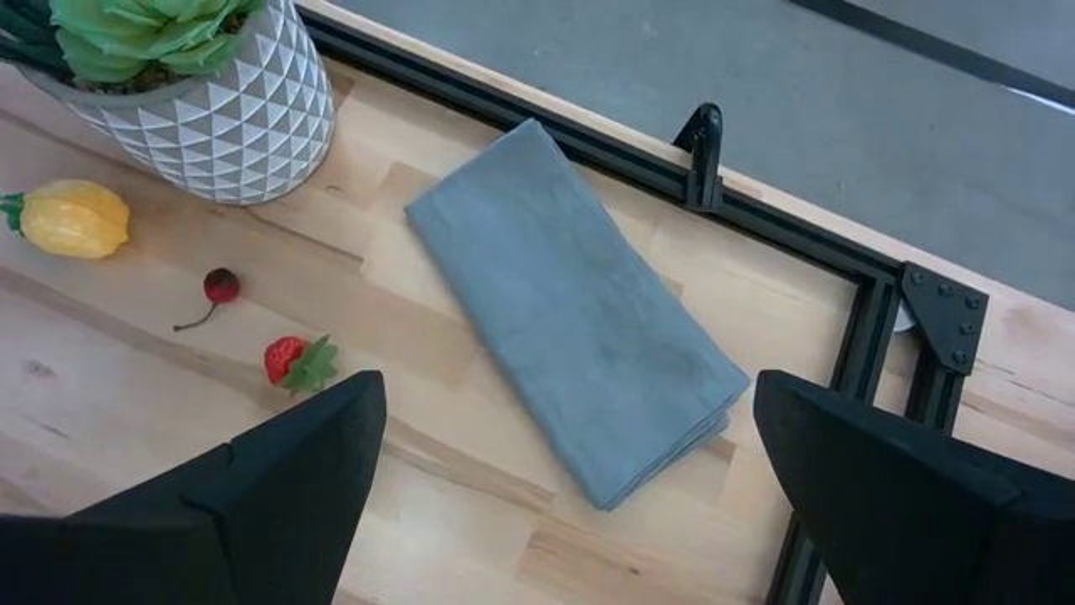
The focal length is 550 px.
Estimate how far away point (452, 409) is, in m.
0.356
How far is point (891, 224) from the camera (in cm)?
134.3
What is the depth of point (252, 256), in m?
0.369
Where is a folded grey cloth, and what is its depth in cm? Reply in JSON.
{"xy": [571, 338], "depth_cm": 36.3}
